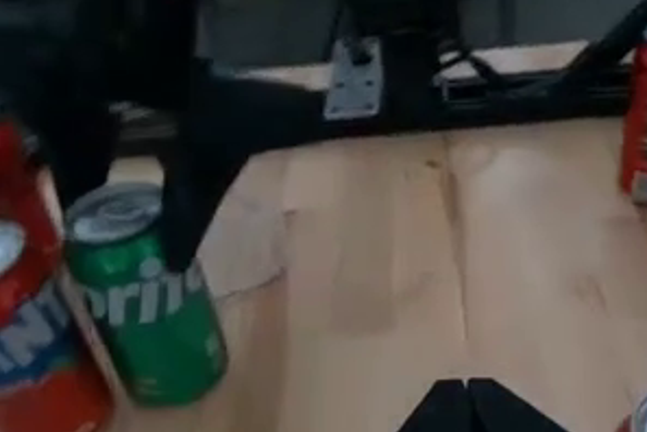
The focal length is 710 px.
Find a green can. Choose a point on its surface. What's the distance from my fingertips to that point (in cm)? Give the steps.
Where the fingertips would meet: pixel (458, 413), depth ≈ 11.0 cm
Green can: pixel (149, 302), depth ≈ 37.3 cm
Ahead = object depth − fingertip depth = 37.3 − 11.0 = 26.3 cm
Right of the fingertips ≈ -13.9 cm
Down from the fingertips ≈ -1.3 cm
Total distance = √(ahead² + right² + down²) = √(26.3² + (-13.9)² + (-1.3)²) = 29.8 cm
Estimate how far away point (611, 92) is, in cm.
64.6
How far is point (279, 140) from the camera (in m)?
0.32
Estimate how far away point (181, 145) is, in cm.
31.2
